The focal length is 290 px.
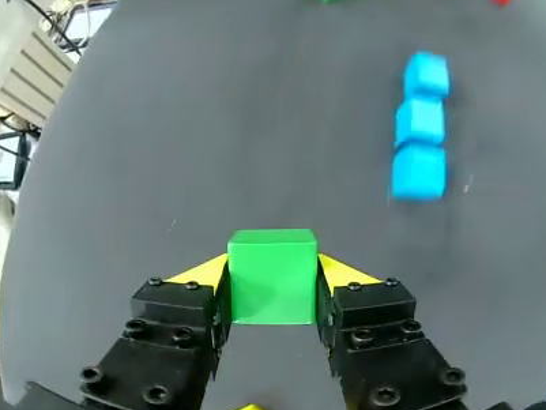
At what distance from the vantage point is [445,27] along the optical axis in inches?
8.80

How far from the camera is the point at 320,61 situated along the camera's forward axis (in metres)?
0.218

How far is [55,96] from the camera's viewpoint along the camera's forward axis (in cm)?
44.7

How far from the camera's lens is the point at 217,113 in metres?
0.215

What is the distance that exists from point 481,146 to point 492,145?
0.62 inches

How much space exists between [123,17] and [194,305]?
0.305m

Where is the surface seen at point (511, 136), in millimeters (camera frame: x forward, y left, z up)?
(211, -240, 56)

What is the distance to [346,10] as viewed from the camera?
8.84 inches

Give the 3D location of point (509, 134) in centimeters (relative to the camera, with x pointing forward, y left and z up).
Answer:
(21.2, -23.9, 5.9)

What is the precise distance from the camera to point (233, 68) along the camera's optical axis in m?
0.218

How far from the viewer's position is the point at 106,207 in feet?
0.682

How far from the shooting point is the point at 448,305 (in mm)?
198

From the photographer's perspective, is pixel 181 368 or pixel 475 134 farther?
pixel 475 134

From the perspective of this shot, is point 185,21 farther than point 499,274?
Yes

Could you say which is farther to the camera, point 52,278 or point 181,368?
point 52,278

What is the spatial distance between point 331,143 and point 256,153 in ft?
0.187

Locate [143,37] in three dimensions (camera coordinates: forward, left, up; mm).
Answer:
(223, 128, 156)

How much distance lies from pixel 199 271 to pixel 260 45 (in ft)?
0.677

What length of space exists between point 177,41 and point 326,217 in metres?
0.201

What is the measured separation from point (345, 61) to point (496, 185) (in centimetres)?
18.2

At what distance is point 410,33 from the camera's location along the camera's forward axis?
0.729 feet
